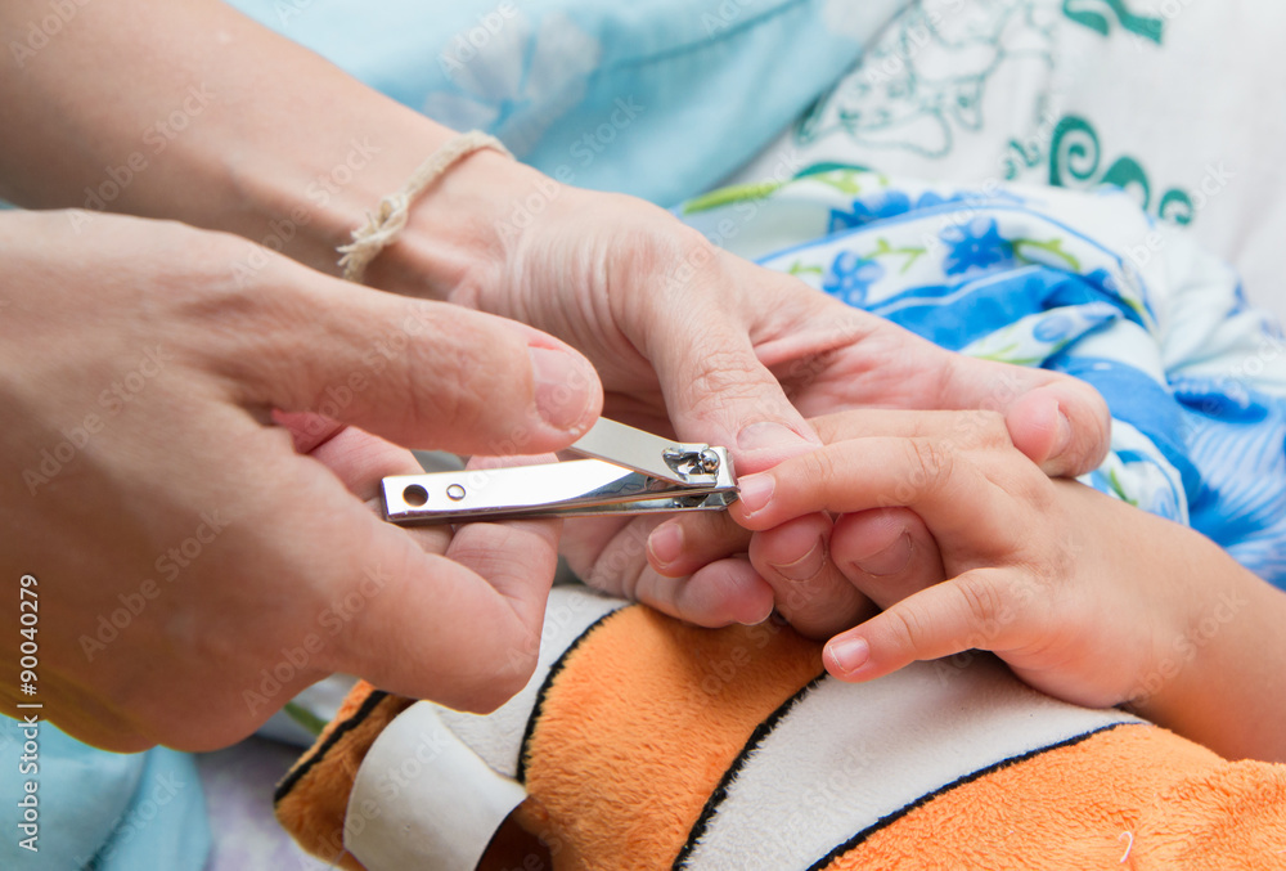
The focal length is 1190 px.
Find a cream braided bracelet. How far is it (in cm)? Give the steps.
Location: (404, 200)
Edge pixels: (341, 266), (480, 130)
Size in pixels = √((480 - 341)² + (266 - 130)²) = 194 px
Actual size ≈ 4.2 cm
Depth = focal length × actual size / size in pixels = 1190 × 4.2 / 194 = 25.8 cm
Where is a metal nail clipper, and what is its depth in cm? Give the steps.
Location: (574, 483)
Edge pixels: (386, 501), (731, 467)
Size in pixels = √((731 - 386)² + (501 - 467)²) = 347 px
Actual size ≈ 5.7 cm
Depth = focal length × actual size / size in pixels = 1190 × 5.7 / 347 = 19.5 cm
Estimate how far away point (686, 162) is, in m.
0.308
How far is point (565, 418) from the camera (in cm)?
17.3
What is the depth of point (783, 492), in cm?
18.9
